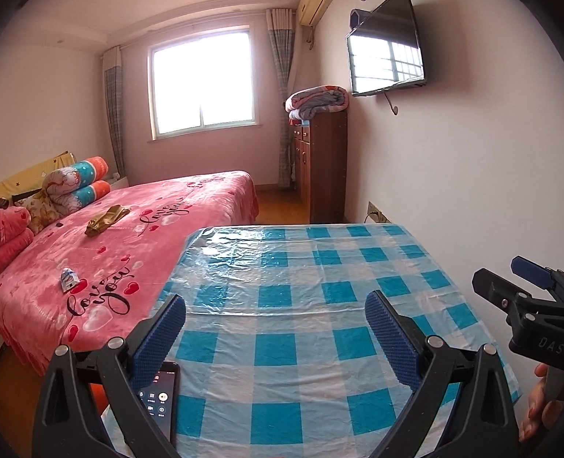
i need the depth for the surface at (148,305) ~47.5 cm
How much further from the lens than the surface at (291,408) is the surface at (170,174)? ~251.2 cm
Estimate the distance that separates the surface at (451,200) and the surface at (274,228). ~63.7 cm
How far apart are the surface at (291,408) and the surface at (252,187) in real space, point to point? ~174.8 cm
